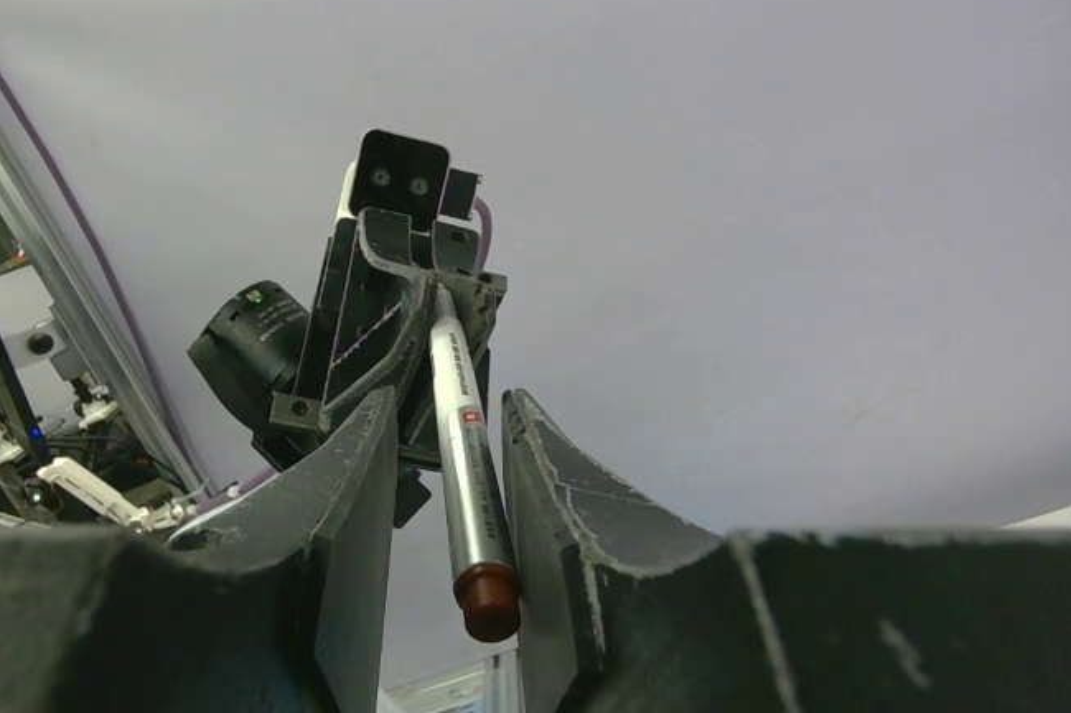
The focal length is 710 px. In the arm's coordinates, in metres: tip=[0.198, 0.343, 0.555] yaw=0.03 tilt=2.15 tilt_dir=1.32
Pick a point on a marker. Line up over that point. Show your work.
Marker: at (463, 450)
Where the gripper would land: (452, 408)
Offset right in the picture: about 0.001 m
Offset up in the picture: about -0.014 m
Picture right, in the arm's axes = (cos(yaw), sin(yaw)) = (cos(0.03), sin(0.03)) = (1.000, 0.030)
Picture up, in the arm's axes = (-sin(yaw), cos(yaw)) = (-0.030, 1.000)
Move = offset right * picture right + offset up * picture up = 0.001 * (1.000, 0.030) + (-0.014) * (-0.030, 1.000) = (0.001, -0.014) m
Target = tip + move = (0.198, 0.343) + (0.001, -0.014) = (0.199, 0.329) m
Length of the move = sqrt(0.001^2 + (-0.014)^2) = 0.014 m
Lined up before the move (within 0.02 m)? 0.014 < 0.02, so yes
